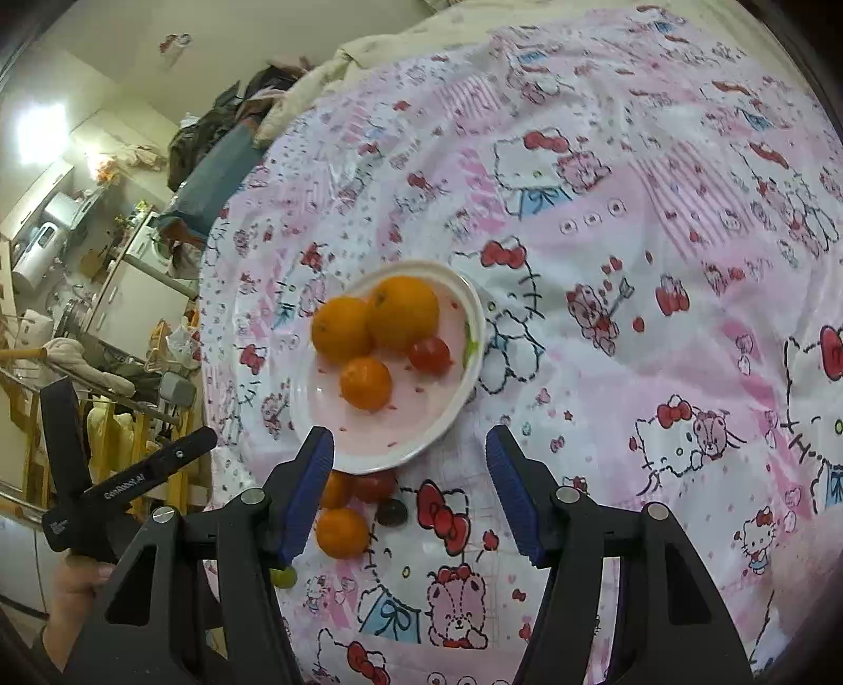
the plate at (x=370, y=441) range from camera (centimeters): 25.7
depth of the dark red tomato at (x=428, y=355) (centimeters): 24.6
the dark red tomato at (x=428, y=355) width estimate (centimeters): 3.3
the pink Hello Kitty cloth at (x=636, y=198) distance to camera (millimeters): 187
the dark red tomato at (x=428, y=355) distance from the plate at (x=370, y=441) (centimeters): 8.5
